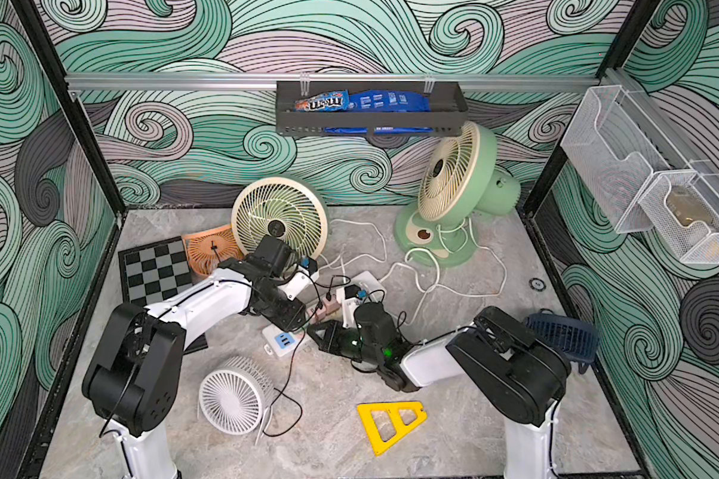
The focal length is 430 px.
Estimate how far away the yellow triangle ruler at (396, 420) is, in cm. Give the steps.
Opposite edges: (365, 430), (428, 409)
Actual size ≈ 13.2 cm
Size in the image = sqrt((428 - 365)^2 + (430 - 409)^2) = 66 px
Distance from the camera = focal length * actual size / size in the image = 430 * 13.2 / 66 = 86.0 cm
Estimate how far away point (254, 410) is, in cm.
77.6
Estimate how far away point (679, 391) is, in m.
0.789
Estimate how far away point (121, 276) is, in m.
1.036
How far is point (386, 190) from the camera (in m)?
1.237
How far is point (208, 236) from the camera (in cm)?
104.8
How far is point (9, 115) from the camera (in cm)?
83.3
